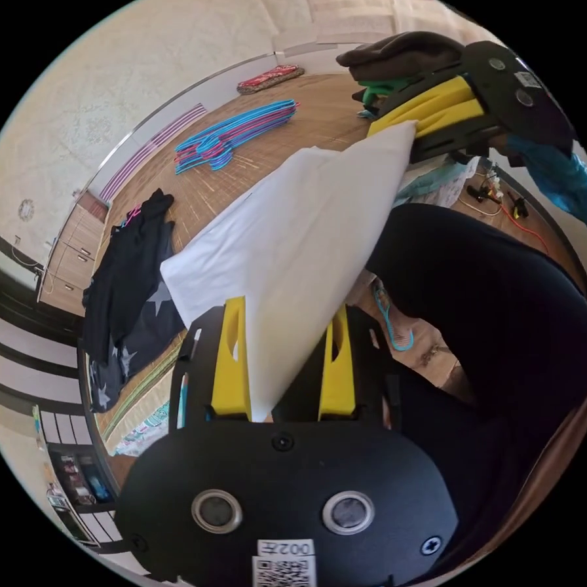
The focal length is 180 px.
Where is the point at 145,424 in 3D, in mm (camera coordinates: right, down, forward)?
(-308, 270, 250)

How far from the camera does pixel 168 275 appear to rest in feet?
0.865

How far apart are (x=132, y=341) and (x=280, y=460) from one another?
43.3cm

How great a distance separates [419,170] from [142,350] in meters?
0.627

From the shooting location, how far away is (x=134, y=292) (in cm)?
34.6

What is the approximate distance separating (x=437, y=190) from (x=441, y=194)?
2.8 centimetres

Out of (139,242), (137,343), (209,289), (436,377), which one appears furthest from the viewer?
(436,377)

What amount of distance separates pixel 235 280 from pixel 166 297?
0.180 metres

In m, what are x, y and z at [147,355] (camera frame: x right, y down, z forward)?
(-0.278, 0.117, 0.278)

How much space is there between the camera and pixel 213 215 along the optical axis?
35.3 centimetres

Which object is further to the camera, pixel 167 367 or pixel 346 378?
pixel 167 367

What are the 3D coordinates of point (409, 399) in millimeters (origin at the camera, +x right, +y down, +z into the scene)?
(110, 99, 139)

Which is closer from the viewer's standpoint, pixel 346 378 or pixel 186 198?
pixel 346 378

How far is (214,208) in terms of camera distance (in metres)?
0.365

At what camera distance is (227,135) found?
17.23 inches

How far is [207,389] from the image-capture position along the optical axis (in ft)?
0.209

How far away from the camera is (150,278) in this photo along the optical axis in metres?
0.336

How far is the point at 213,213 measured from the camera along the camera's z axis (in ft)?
1.169

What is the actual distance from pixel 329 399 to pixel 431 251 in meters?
0.217

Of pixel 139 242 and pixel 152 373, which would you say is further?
pixel 139 242

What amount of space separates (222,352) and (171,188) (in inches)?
29.55

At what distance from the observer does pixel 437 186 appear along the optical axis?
28.3cm

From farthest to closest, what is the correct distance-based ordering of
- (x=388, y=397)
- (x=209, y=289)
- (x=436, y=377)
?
(x=436, y=377)
(x=209, y=289)
(x=388, y=397)
